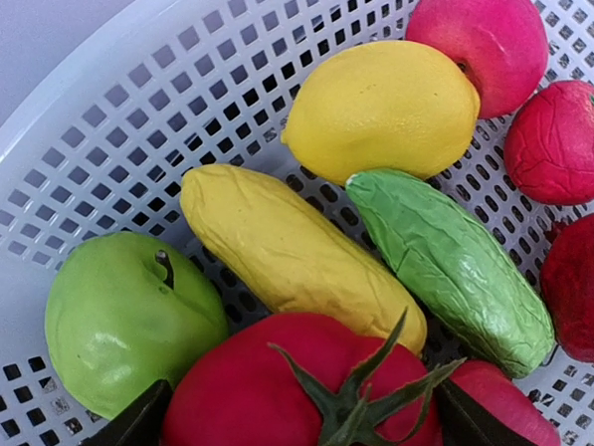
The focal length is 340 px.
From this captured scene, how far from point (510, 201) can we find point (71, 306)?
0.703 ft

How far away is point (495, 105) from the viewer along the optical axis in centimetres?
13.5

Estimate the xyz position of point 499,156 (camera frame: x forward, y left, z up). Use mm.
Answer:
(172, -118, 38)

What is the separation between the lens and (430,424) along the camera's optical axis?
0.073m

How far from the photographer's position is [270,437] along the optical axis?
0.062m

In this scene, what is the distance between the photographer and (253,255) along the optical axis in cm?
12.0

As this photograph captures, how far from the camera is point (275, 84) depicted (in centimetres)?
14.4

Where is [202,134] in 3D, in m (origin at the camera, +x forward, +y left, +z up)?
(0.137, 0.040, 0.037)

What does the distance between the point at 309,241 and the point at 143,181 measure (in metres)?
0.073

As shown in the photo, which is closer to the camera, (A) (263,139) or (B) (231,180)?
(B) (231,180)

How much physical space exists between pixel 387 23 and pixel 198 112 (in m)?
0.108

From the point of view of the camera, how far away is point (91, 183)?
11.4 cm

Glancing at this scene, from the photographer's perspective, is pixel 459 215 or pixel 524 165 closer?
pixel 459 215

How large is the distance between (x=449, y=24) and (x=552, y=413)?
194mm

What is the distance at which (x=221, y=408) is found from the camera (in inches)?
2.63

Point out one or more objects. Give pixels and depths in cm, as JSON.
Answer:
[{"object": "red tomato", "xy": [274, 396], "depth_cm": 7.0}]

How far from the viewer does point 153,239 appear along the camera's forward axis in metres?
0.129
